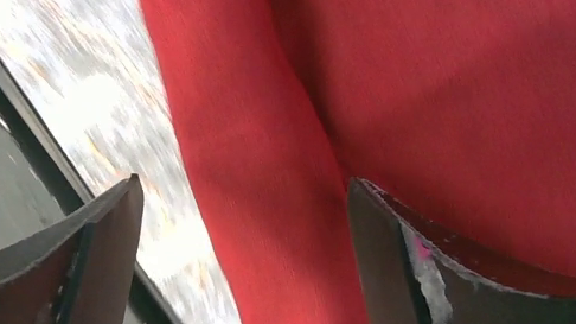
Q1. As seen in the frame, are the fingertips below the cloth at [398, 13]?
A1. yes

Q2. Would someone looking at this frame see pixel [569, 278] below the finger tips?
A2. yes

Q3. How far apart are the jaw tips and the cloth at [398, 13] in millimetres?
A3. 78 millimetres

